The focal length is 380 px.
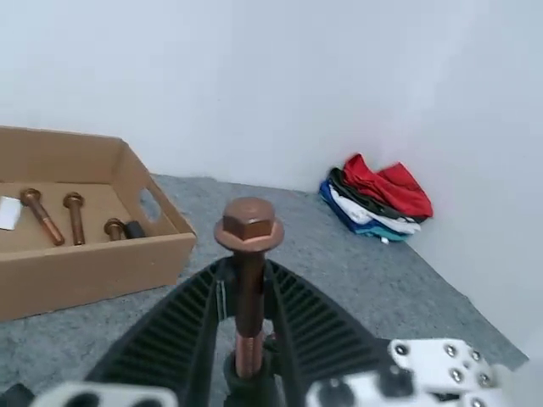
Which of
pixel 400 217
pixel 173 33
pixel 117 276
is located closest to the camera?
pixel 117 276

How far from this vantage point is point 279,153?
679 millimetres

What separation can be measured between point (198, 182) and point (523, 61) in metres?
0.567

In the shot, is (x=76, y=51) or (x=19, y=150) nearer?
(x=19, y=150)

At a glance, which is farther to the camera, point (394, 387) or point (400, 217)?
point (400, 217)

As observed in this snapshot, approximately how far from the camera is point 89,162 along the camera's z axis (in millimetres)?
453

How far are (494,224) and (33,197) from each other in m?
0.680

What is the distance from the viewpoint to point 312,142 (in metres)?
0.705

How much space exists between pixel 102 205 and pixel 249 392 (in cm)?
35.8

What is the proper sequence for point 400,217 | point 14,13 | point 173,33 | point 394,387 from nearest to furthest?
point 394,387 < point 14,13 < point 173,33 < point 400,217

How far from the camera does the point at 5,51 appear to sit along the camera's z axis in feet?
1.288

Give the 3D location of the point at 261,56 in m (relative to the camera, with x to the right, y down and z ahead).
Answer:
(-0.012, -0.211, 0.549)

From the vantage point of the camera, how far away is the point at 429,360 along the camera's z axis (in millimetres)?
153

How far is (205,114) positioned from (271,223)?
473mm

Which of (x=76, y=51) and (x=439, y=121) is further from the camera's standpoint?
(x=439, y=121)

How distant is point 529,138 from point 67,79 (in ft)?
2.218

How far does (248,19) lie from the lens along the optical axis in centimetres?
50.7

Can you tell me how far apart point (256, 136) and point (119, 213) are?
266 mm

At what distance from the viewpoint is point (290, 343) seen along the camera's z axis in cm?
8.8

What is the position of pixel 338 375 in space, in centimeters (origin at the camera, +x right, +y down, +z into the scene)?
(1.4, 3.6, 8.0)

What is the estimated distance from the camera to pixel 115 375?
0.077 metres

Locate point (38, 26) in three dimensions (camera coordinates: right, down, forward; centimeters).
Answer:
(-23.9, -18.3, 39.5)

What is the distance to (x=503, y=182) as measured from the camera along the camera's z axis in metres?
0.649
